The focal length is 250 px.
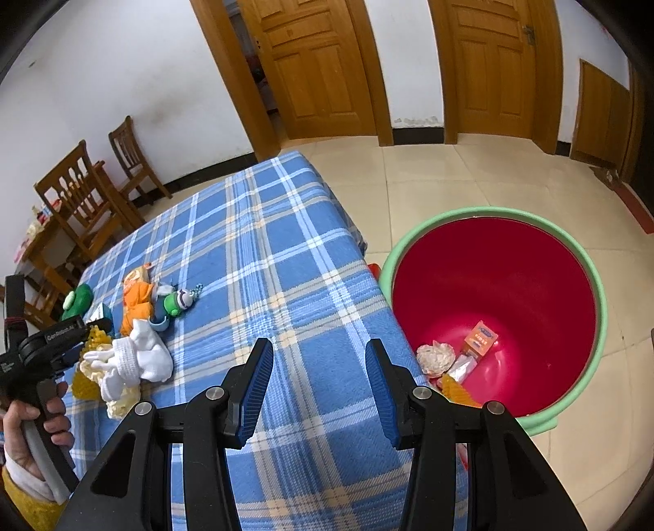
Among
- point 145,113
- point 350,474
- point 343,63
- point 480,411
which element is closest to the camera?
point 480,411

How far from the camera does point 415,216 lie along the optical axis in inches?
39.76

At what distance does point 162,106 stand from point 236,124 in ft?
2.180

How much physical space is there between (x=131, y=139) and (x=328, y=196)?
7.233ft

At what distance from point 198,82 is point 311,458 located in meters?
1.956

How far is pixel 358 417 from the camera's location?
0.430 ft

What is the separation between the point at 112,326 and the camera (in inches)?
8.46

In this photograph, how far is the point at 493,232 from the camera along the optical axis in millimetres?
252

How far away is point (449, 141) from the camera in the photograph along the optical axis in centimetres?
133.1

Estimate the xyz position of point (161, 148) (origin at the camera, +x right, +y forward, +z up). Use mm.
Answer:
(-1331, 1578, 1096)

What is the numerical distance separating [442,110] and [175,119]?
73.72 inches

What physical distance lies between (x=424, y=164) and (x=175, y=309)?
1.431m

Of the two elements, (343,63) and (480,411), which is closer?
(480,411)

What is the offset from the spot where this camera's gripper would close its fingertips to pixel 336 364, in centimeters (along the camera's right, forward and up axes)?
(0.8, 2.7, -1.7)

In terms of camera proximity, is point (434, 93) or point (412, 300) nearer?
point (412, 300)

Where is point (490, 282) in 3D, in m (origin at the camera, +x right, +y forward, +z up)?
(0.243, 0.304, -0.003)

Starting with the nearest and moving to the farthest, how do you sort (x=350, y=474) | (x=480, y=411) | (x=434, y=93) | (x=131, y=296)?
(x=480, y=411), (x=350, y=474), (x=131, y=296), (x=434, y=93)

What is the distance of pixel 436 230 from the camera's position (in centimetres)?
26.0

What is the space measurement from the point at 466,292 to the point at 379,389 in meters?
0.315

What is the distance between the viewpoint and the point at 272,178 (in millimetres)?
341

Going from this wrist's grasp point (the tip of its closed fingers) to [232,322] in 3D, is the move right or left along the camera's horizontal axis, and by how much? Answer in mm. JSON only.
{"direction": "left", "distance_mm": 74}

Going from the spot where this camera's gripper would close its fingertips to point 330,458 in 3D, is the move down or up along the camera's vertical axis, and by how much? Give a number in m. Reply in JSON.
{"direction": "down", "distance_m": 0.066}

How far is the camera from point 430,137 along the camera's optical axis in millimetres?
1342

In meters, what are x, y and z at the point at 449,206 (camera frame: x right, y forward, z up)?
(0.574, 1.003, 0.333)

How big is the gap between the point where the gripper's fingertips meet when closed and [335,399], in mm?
39

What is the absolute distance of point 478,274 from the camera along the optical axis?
30.4 centimetres

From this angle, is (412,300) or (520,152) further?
(520,152)
